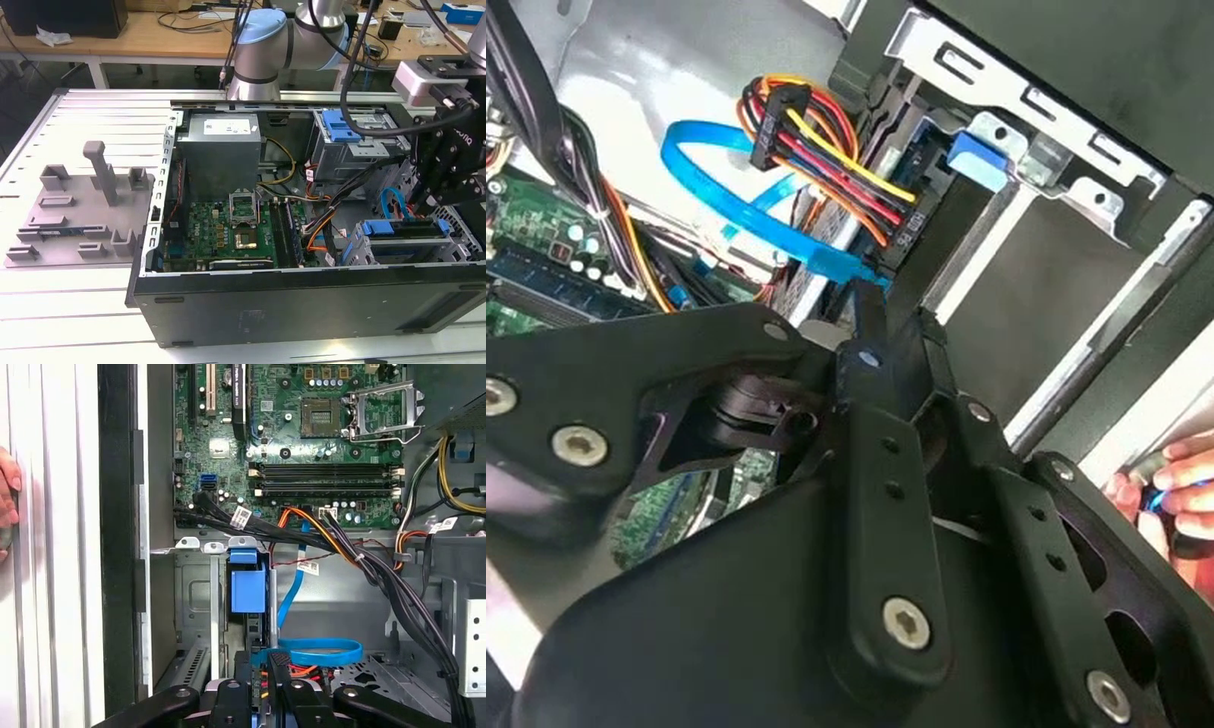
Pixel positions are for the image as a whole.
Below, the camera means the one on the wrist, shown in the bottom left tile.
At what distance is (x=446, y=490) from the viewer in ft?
0.953

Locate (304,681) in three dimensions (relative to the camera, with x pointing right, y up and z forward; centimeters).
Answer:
(2.5, -5.2, 11.8)

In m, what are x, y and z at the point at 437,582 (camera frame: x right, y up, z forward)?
(0.214, -0.037, 0.326)

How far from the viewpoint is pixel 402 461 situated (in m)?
0.325

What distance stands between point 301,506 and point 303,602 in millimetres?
111

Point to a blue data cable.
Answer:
[319,651]

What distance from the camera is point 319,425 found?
12.63 inches

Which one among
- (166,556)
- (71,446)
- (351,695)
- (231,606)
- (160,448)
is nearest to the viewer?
(351,695)

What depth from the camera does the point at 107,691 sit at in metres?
0.176

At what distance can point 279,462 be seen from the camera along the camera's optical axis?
32.4 cm

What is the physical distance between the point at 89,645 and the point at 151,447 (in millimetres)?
249

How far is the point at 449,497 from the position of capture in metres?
0.291

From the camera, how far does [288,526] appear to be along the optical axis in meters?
0.315

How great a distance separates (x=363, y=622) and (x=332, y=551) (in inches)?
4.66

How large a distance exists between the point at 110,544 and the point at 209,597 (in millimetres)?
182

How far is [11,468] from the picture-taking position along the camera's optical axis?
0.341 metres

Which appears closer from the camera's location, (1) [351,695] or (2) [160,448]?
(1) [351,695]

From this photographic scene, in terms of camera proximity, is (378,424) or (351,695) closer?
(351,695)
